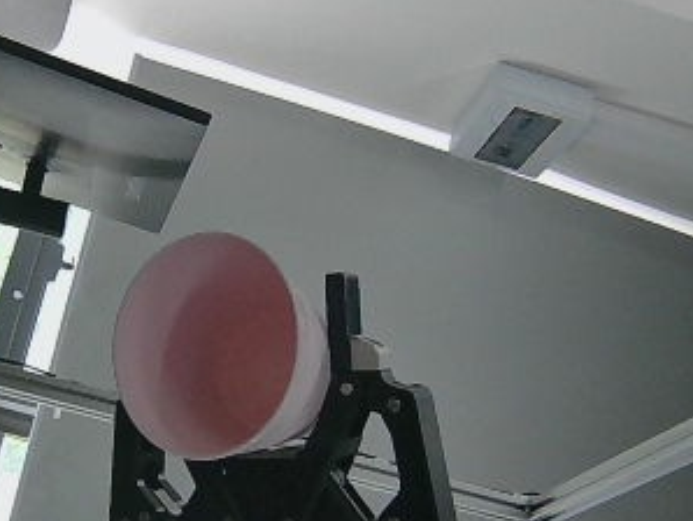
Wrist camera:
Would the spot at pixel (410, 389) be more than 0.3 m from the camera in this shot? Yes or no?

yes

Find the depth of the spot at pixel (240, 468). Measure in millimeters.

The camera is 453 mm from the spot at pixel (240, 468).

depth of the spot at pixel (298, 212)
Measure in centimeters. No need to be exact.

Its depth is about 281 cm.

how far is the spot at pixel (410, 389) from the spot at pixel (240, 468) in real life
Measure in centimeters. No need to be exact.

Close to 8 cm.

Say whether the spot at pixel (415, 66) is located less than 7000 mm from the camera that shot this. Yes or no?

yes

